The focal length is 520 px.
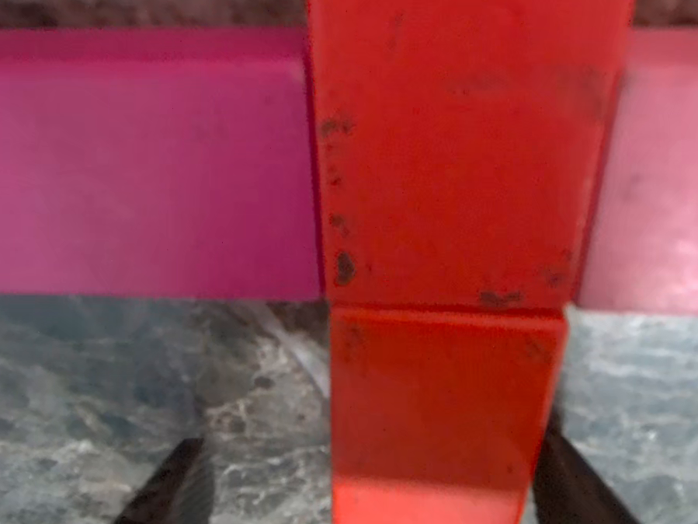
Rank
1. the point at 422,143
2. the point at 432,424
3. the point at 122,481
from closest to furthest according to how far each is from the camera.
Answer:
1. the point at 422,143
2. the point at 432,424
3. the point at 122,481

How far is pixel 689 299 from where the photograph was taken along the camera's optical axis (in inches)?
2.37

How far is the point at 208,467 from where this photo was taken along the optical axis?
10.2 cm

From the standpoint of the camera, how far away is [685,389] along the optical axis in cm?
8.8

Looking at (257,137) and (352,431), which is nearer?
(257,137)

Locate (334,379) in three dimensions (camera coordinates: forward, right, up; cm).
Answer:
(7.1, -0.2, -1.4)

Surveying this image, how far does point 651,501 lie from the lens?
0.10 meters

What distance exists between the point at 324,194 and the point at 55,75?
30 mm

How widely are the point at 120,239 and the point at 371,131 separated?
0.108ft

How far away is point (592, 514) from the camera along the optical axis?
0.258 feet

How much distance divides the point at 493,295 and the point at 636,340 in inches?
1.43

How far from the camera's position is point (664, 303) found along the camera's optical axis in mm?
61

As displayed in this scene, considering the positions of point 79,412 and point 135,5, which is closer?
point 135,5

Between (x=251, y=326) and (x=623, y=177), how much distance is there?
60 mm

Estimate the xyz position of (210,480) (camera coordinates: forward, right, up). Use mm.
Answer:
(104, -25, -36)

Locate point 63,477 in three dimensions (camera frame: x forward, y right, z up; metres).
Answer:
(0.118, -0.058, -0.040)

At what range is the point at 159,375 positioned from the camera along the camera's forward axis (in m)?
0.10

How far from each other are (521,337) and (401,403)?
1.8 cm

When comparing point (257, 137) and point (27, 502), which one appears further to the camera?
point (27, 502)

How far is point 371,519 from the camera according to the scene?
0.09 m

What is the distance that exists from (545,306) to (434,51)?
32 mm

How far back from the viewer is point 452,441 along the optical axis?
0.08 meters

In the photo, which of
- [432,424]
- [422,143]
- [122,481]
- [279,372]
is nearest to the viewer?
[422,143]
